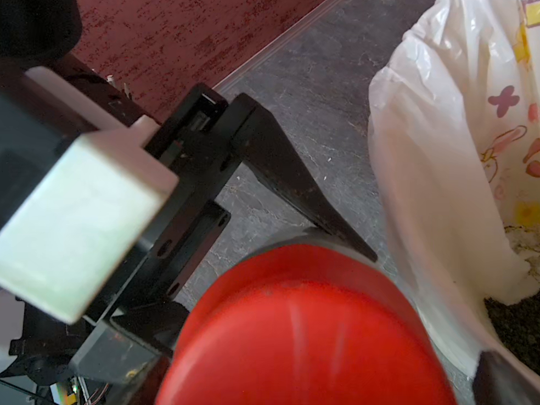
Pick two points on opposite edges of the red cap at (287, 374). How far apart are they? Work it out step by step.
True span ≈ 5.8 cm
Edges: (167, 374), (445, 374)
Span in pixels = 445 - 167 = 278 px
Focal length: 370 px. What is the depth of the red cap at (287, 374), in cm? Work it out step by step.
Depth = focal length · true span / span in pixels = 370 · 5.8 / 278 = 7.7 cm
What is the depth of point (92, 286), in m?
0.098
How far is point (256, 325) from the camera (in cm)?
7.4
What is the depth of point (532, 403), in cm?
7.6
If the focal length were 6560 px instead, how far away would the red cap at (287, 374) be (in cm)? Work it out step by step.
Depth = focal length · true span / span in pixels = 6560 · 5.8 / 278 = 136.9 cm
